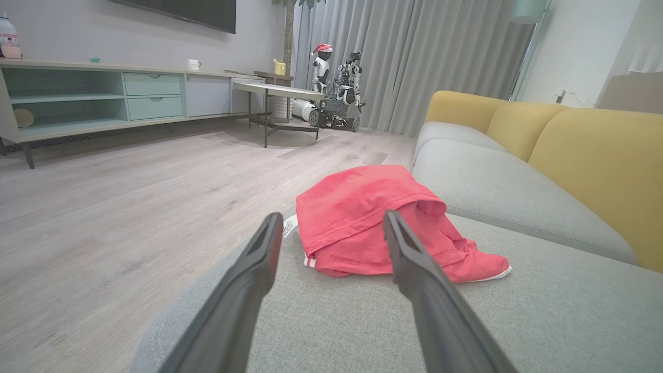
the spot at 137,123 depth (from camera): 163 cm
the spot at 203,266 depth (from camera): 79 cm
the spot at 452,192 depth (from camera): 72 cm
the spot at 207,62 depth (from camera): 244 cm
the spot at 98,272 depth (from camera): 71 cm
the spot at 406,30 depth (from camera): 334 cm
